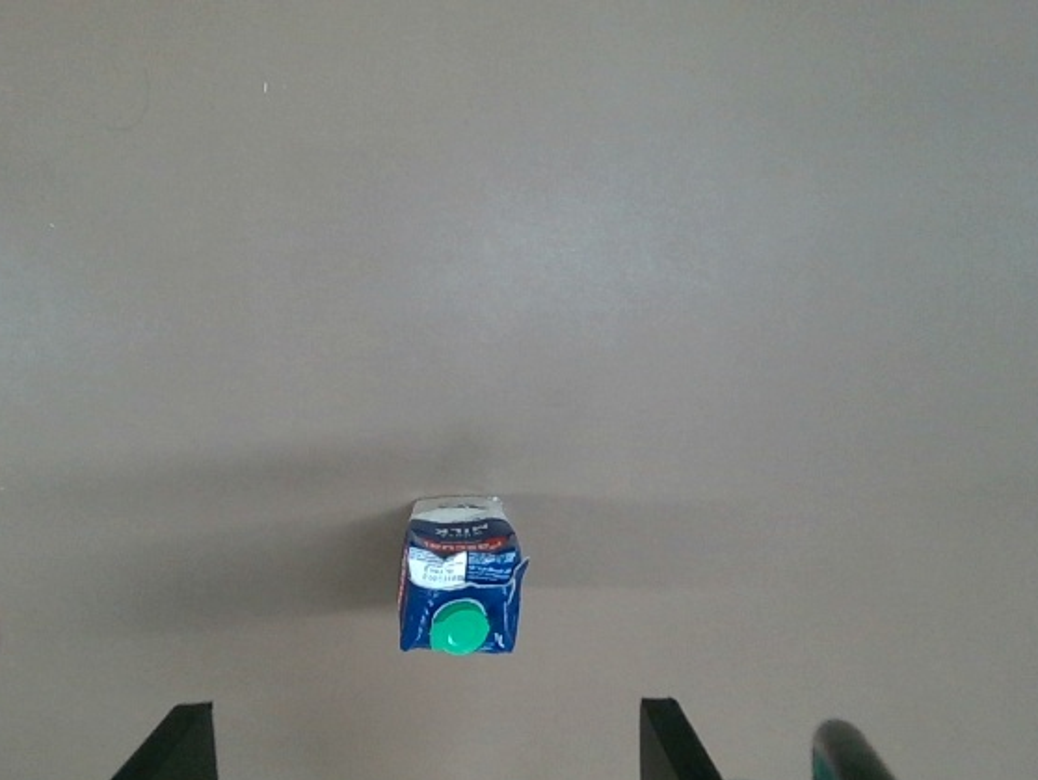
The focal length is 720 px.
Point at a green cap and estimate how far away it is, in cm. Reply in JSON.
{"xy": [460, 628], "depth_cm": 41.6}
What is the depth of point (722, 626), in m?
0.633
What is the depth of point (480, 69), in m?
0.557
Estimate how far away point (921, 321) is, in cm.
59.1
